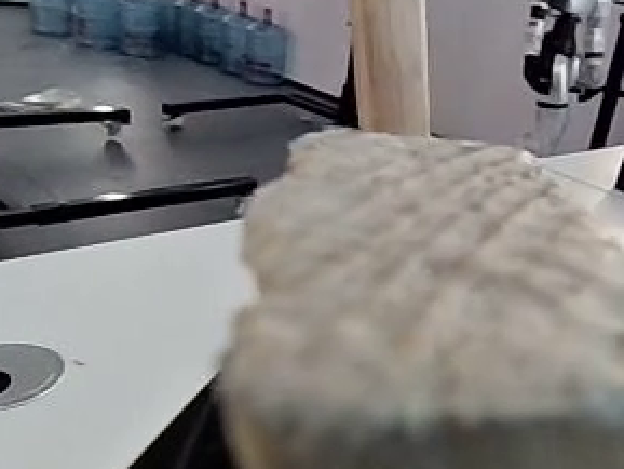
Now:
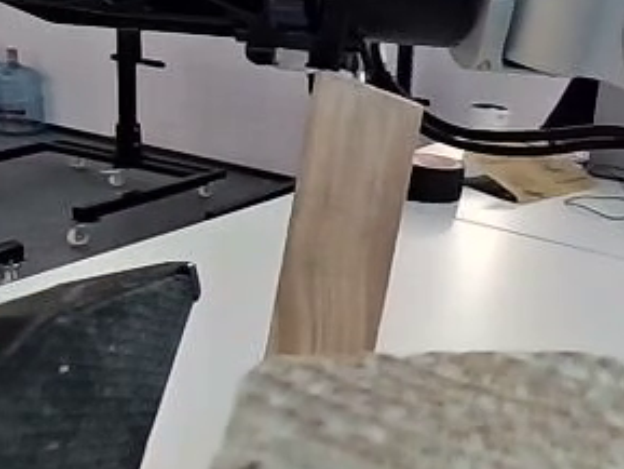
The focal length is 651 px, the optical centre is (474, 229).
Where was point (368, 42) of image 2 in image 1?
moved
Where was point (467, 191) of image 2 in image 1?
out of view
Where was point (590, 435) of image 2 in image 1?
moved
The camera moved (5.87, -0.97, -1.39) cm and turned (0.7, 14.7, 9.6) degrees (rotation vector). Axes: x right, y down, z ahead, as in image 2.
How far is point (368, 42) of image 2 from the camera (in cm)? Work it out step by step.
In image 1: it moved, so can't triangulate
Estimated depth ≈ 20.7 cm
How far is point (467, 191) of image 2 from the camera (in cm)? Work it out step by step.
In image 1: out of view, so can't triangulate
Estimated depth ≈ 89.8 cm
